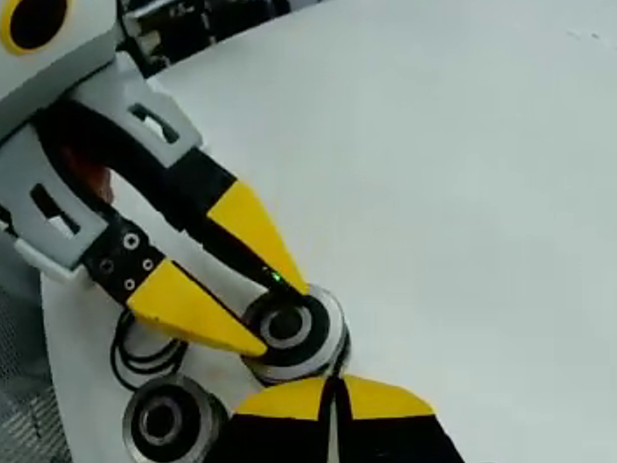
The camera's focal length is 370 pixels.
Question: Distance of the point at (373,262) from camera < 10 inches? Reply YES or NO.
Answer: YES

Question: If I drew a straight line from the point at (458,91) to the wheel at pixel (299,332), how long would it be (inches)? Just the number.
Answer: 8.8

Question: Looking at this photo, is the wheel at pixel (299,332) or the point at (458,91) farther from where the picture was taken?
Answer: point at (458,91)

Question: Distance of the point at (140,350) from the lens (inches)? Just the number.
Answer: 6.4

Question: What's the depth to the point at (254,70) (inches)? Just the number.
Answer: 15.0

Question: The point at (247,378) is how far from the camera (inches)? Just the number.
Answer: 5.6

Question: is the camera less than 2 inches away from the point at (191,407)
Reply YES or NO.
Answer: NO

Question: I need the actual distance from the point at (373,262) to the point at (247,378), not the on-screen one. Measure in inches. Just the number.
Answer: 3.0

